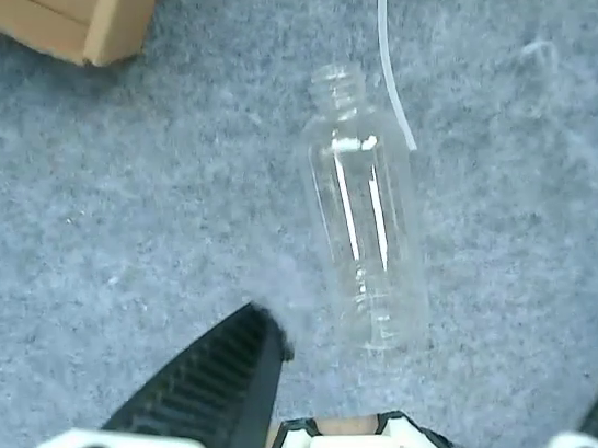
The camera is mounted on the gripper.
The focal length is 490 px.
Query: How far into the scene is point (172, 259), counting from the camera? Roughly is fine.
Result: 9 in.
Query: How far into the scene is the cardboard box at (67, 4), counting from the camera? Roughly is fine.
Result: 7 in.
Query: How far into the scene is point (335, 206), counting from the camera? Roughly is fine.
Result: 8 in.
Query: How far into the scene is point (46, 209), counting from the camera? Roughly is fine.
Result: 9 in.
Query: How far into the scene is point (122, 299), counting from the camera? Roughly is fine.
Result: 9 in.
